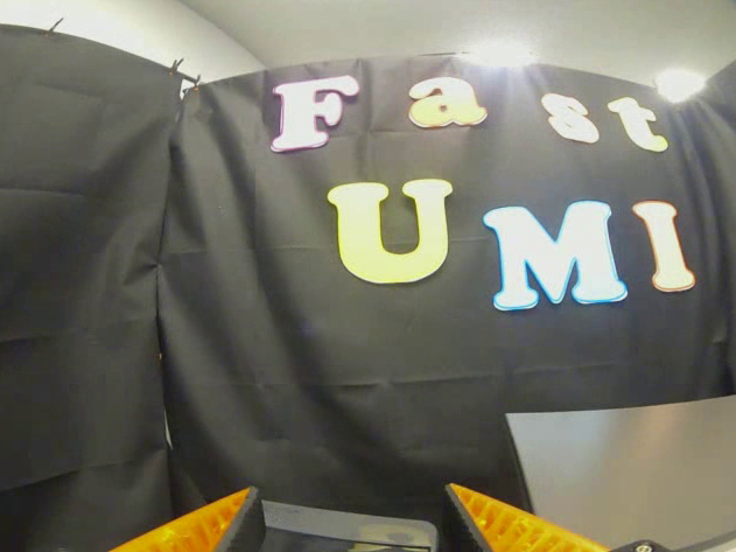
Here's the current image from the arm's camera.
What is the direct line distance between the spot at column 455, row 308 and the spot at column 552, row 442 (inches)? That's roughly 24.6in.
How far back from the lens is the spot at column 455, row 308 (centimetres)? That's 92.9cm.
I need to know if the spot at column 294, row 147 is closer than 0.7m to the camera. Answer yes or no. No.
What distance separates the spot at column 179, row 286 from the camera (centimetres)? That's 90.0cm.
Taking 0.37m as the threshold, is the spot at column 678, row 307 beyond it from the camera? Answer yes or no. Yes.
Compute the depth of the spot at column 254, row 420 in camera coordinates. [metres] Maybe 0.872m.
